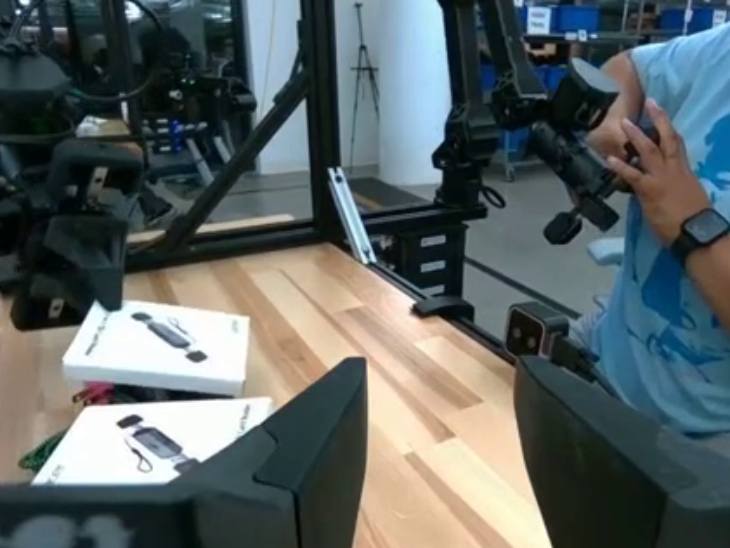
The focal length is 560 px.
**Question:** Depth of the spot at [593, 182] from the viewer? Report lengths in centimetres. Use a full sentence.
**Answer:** The camera sees the spot at [593, 182] at a depth of 54.6 centimetres.

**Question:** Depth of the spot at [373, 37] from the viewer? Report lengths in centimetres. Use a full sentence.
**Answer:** The camera sees the spot at [373, 37] at a depth of 409.5 centimetres.

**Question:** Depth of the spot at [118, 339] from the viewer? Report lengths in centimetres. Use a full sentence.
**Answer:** The camera sees the spot at [118, 339] at a depth of 39.9 centimetres.

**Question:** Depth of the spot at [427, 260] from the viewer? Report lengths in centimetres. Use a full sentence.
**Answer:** The camera sees the spot at [427, 260] at a depth of 94.2 centimetres.

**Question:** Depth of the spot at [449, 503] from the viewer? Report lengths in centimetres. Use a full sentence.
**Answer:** The camera sees the spot at [449, 503] at a depth of 32.4 centimetres.

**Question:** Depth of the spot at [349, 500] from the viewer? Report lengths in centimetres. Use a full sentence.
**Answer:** The camera sees the spot at [349, 500] at a depth of 8.3 centimetres.

